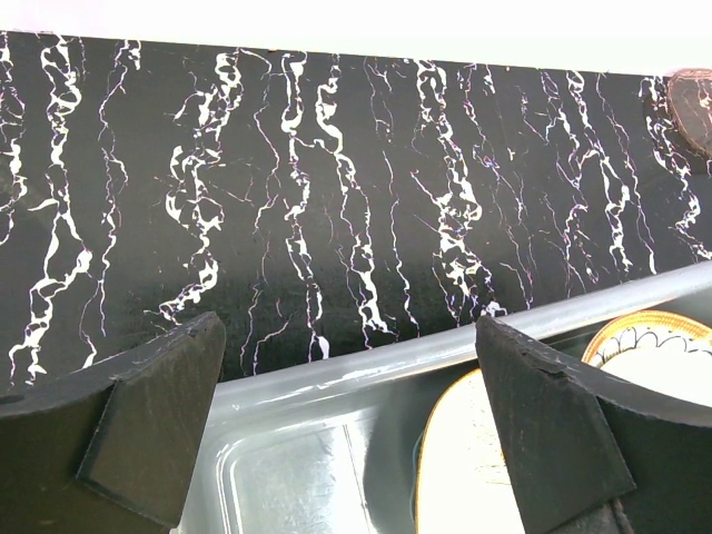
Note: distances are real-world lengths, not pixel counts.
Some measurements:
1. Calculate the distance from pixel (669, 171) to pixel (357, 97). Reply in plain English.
Around 16.8 inches, point to point.
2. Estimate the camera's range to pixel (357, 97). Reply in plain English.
19.4 inches, roughly.
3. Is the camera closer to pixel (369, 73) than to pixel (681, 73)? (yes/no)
Yes.
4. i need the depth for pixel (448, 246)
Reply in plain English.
Depth: 18.2 inches.
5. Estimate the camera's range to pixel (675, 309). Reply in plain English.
Roughly 15.1 inches.
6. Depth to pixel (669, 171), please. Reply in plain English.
Around 22.4 inches.
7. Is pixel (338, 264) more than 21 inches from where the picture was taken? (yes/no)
No.
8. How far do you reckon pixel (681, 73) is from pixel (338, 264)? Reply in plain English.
23.6 inches or so.
